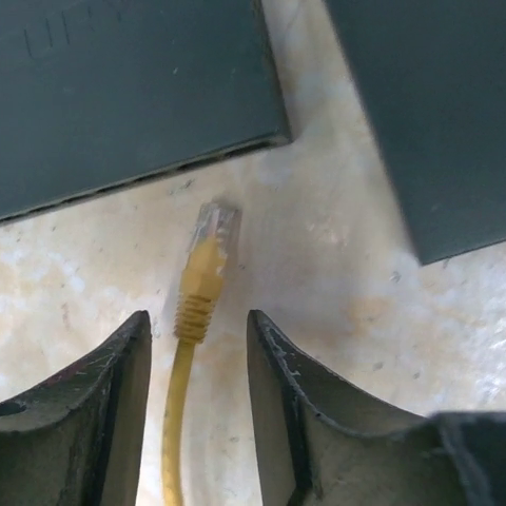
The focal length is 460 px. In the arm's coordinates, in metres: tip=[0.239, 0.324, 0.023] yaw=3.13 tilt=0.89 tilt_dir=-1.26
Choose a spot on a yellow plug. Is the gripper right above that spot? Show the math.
Yellow plug: pixel (216, 224)
Where the gripper would land: (200, 318)
Error right in the image ≈ 0.007 m
Error up in the image ≈ 0.031 m
Image right, in the arm's axes = (cos(yaw), sin(yaw)) = (cos(3.13), sin(3.13)) = (-1.000, 0.012)
Image up, in the arm's axes = (-sin(yaw), cos(yaw)) = (-0.012, -1.000)
Move = error right × image right + error up × image up = 0.007 × (-1.000, 0.012) + 0.031 × (-0.012, -1.000) = (-0.007, -0.031) m
Goal = tip + move = (0.239, 0.324) + (-0.007, -0.031) = (0.232, 0.293) m
Length of the move = √((-0.007)² + (-0.031)²) = 0.032 m
Lined up (within 0.02 m)? 0.032 ≥ 0.02, so no
